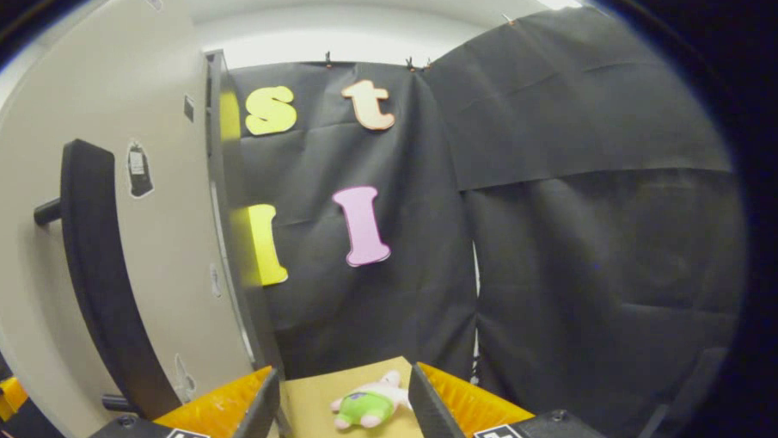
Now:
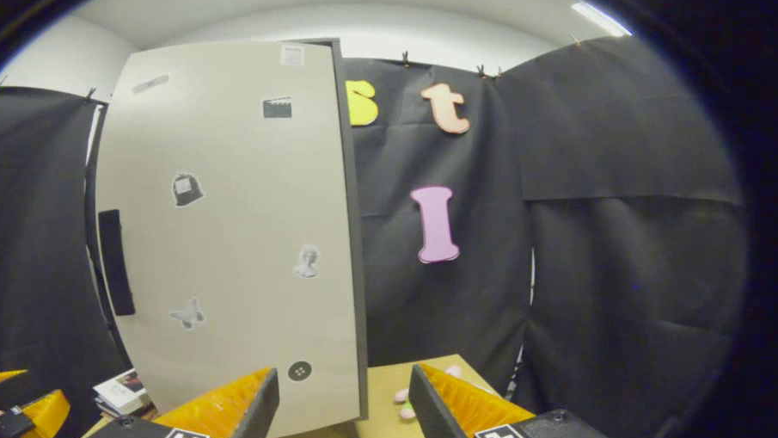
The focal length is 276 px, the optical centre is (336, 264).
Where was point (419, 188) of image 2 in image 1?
[341, 190]
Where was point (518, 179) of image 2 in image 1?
[451, 170]
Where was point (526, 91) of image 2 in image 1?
[456, 78]
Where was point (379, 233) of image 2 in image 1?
[303, 241]
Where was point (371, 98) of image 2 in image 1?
[290, 103]
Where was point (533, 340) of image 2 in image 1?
[487, 334]
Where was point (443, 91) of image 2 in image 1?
[365, 88]
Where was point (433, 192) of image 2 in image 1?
[357, 192]
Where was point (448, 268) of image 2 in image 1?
[381, 270]
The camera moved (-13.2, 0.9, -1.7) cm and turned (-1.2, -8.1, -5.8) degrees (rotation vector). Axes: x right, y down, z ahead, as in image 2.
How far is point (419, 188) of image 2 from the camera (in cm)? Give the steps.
In image 1: (341, 190)
Lens distortion: too large to triangulate
Depth by eye ≈ 104.7 cm
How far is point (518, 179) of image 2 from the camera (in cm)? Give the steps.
In image 1: (451, 170)
Lens distortion: too large to triangulate
Depth by eye ≈ 100.8 cm
